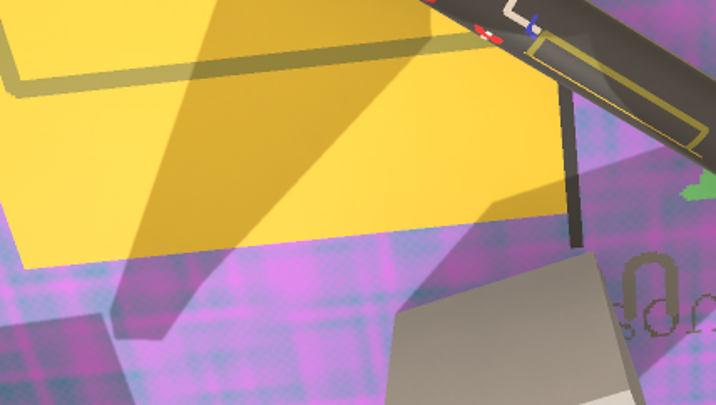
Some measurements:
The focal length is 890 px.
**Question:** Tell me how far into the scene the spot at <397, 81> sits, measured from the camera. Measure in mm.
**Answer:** Around 116mm.

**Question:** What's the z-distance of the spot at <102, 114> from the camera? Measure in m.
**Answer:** I'd estimate 0.123m.

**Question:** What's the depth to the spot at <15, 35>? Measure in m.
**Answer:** I'd say 0.119m.

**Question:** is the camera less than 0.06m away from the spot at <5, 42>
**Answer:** no

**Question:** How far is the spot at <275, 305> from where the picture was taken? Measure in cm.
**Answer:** Looks like 13.4cm.

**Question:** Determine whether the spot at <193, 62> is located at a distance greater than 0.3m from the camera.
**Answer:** no

